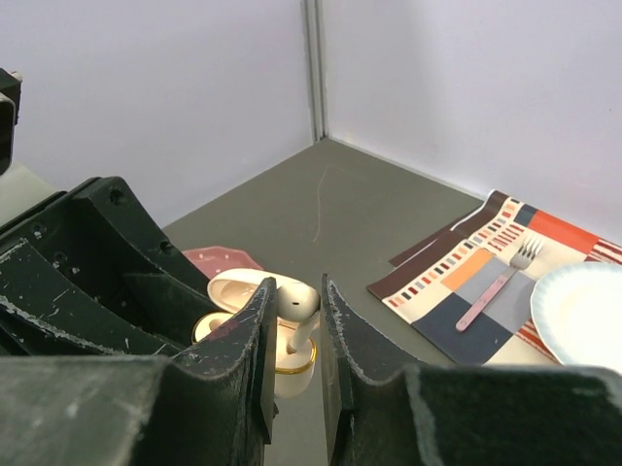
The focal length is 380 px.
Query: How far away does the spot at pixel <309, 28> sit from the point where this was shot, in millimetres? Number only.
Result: 776
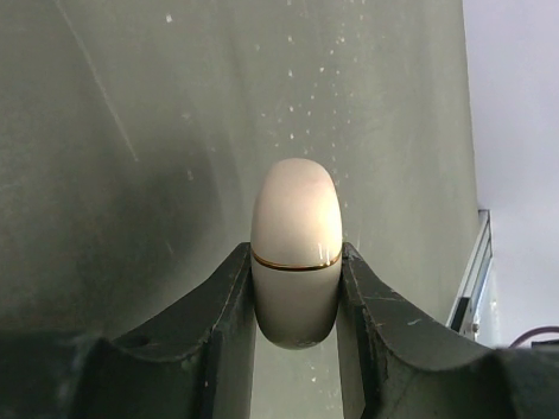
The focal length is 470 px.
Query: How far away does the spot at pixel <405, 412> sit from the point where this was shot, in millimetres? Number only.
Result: 52
